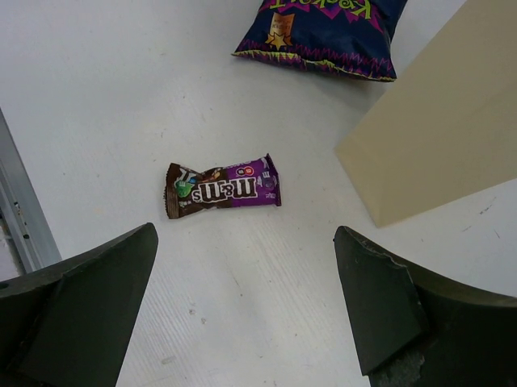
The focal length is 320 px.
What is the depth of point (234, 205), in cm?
35.5
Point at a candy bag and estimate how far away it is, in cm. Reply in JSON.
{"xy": [334, 36], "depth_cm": 34.8}
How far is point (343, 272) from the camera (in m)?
0.137
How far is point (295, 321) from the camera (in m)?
0.343
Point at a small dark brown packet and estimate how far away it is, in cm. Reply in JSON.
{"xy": [250, 183], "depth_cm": 35.1}
